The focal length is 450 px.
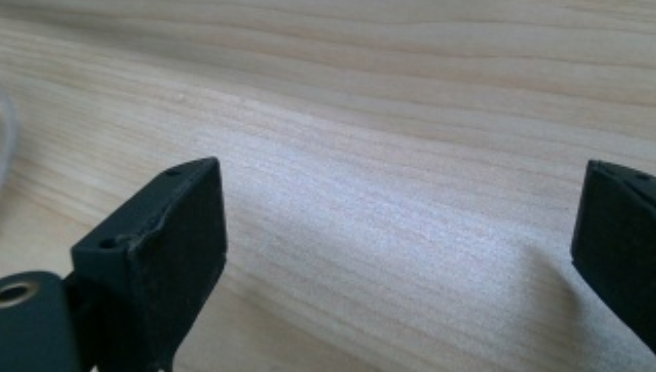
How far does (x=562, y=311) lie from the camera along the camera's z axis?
0.327 ft

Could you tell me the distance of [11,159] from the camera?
0.139m

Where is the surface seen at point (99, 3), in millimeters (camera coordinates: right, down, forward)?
(-85, -69, 171)

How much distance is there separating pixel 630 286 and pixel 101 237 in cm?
8.8

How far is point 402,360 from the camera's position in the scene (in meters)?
0.099

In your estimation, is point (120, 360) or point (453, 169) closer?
point (120, 360)

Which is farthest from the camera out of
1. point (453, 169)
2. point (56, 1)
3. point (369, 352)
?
point (56, 1)

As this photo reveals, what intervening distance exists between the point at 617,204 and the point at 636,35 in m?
0.094

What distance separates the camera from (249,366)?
0.102 meters

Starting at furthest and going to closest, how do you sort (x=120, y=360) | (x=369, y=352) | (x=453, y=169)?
(x=453, y=169) > (x=369, y=352) > (x=120, y=360)

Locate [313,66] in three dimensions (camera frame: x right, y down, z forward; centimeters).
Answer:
(-0.4, -3.9, 14.4)

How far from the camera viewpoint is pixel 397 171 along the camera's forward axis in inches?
4.81

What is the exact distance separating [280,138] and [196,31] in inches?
2.28

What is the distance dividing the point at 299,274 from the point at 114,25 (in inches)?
4.65

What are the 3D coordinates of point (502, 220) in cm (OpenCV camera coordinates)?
(4.5, 0.9, 11.2)

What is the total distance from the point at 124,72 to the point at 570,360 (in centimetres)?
15.3

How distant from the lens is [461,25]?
147 mm

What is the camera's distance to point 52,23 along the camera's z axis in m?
0.168

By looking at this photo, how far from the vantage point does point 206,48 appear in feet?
0.503

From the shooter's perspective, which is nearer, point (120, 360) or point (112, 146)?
point (120, 360)

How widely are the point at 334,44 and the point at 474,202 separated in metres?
0.072

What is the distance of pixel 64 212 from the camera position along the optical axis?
0.128m
